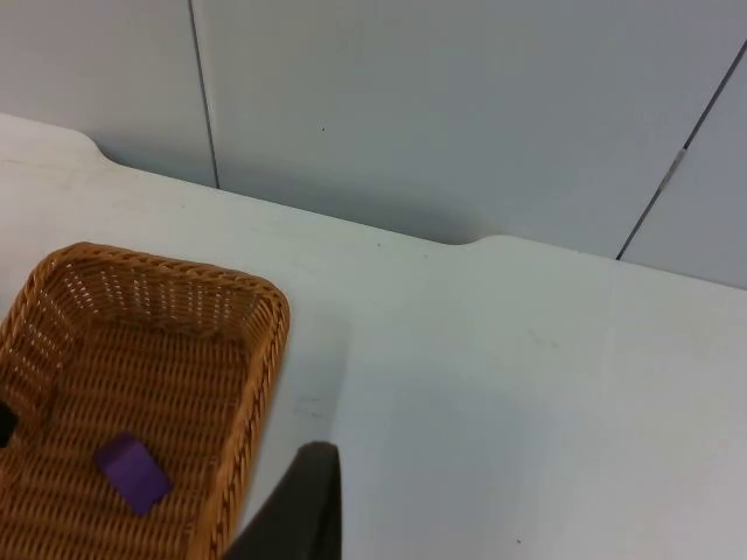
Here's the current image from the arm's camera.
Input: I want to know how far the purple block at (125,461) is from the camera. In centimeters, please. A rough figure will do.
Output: Somewhere near 49 centimeters.
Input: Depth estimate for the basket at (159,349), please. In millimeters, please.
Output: About 577 millimeters from the camera.
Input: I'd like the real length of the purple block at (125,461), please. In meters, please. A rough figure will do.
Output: Best guess, 0.06 meters.
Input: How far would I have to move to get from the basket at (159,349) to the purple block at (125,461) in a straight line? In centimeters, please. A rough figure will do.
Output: ~11 centimeters
